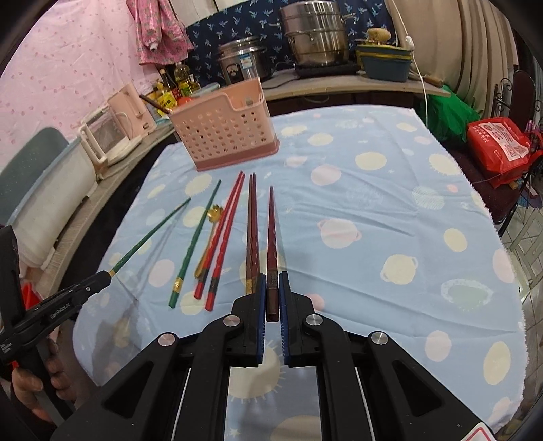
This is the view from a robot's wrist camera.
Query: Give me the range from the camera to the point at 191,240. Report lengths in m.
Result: It's 0.292 meters away.
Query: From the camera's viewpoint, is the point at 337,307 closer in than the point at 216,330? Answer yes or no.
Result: No
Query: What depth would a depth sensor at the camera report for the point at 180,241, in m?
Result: Depth: 0.296 meters.
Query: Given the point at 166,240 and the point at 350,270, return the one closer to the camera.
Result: The point at 350,270 is nearer the lens.
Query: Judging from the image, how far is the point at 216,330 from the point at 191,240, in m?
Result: That's roughly 0.246 meters.
